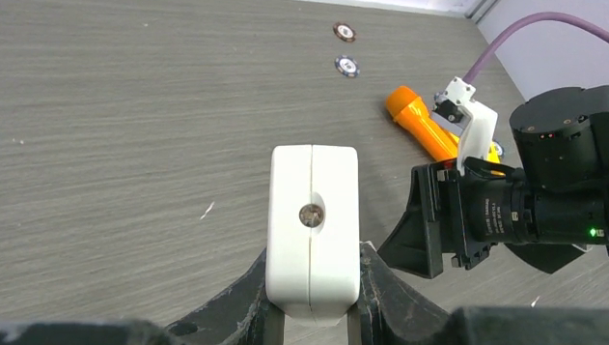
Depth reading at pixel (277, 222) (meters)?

About 0.086 meters.

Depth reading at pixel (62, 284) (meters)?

About 0.347 meters.

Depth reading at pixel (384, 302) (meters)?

About 0.086 meters.

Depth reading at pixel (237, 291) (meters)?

About 0.097 meters.

